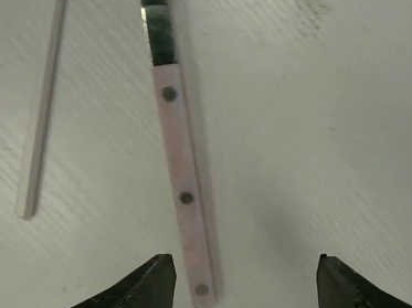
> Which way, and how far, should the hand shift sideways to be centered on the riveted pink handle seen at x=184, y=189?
left: 0.028 m
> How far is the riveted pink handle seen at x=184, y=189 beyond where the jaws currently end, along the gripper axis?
approximately 0.055 m
